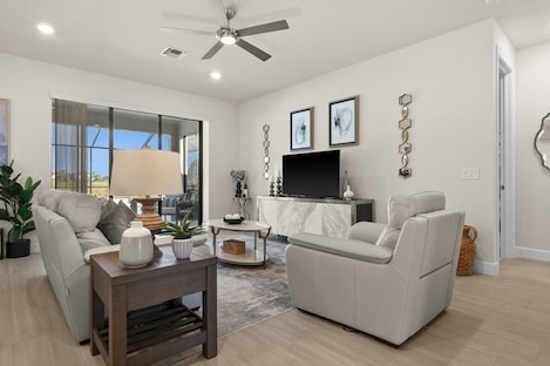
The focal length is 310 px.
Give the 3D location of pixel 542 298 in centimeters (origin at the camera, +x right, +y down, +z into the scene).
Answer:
(233, 101, 265)

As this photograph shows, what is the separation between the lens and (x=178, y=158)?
189 centimetres

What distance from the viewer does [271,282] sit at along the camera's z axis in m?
3.06

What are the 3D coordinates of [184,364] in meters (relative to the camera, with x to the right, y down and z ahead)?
(-0.51, 1.02, 1.72)

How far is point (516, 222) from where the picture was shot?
4028 millimetres

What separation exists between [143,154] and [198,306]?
1.34 meters

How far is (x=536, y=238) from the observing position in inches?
153

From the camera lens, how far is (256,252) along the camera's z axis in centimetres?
393

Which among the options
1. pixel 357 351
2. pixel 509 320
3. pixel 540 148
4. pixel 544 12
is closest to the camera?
pixel 357 351

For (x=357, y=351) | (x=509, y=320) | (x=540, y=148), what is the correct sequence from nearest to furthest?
(x=357, y=351)
(x=509, y=320)
(x=540, y=148)

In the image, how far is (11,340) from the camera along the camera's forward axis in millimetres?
1983

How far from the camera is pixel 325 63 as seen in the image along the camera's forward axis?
457 cm

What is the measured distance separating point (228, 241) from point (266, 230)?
67cm

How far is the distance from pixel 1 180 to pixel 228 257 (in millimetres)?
3084

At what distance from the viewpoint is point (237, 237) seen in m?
5.30

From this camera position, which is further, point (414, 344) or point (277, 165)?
point (277, 165)

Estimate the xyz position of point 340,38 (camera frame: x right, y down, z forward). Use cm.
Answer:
(80, -176, 372)

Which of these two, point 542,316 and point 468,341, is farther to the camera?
point 542,316

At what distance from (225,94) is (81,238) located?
4.61m

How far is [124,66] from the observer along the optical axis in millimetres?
4629

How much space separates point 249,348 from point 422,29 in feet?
12.2

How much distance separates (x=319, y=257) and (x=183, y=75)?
413 cm
